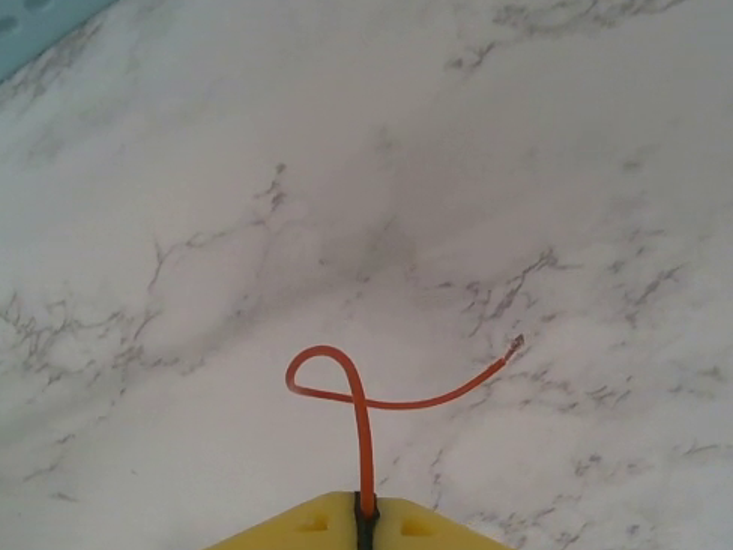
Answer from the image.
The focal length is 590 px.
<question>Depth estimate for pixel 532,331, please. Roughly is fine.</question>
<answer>That's 7in.</answer>
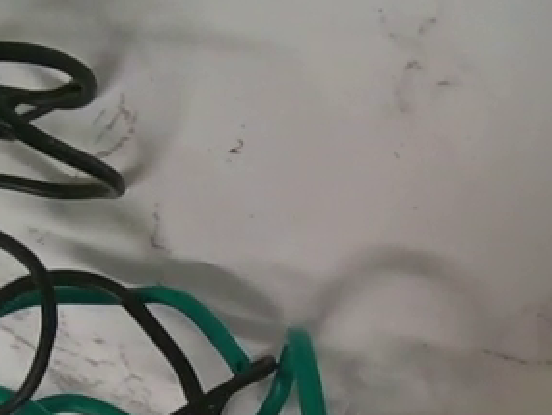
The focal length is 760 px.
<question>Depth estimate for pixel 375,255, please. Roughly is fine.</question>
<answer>That's 4in.</answer>
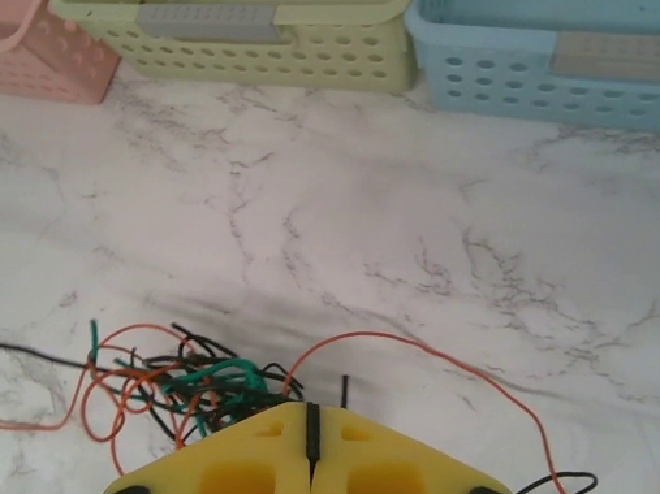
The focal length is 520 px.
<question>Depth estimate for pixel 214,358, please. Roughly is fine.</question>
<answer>That's 11in.</answer>
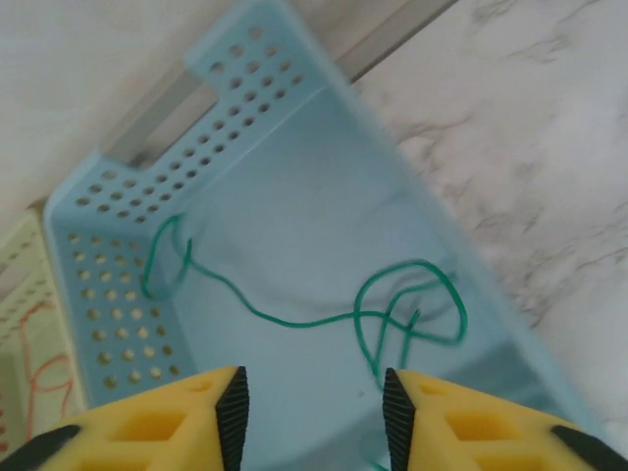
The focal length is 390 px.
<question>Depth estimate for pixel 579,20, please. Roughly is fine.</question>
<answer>That's 8in.</answer>
